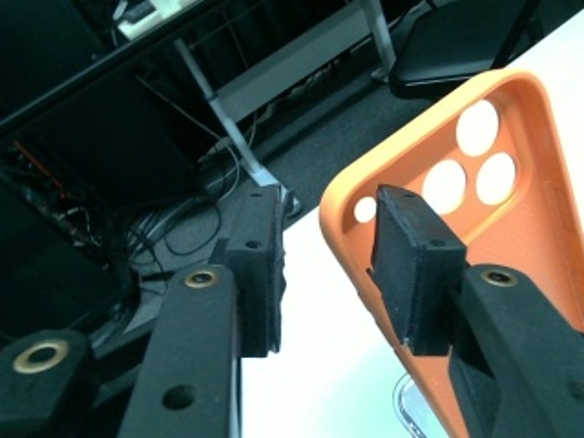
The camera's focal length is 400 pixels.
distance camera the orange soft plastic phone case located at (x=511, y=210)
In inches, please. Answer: 5.0
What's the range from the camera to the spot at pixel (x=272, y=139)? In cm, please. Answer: 183.2
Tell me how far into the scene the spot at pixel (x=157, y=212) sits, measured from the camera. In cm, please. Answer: 179.3
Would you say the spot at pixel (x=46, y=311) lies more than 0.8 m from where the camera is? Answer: yes
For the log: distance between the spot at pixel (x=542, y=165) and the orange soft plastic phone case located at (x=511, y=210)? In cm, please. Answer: 1.7
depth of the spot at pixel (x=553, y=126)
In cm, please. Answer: 11.2
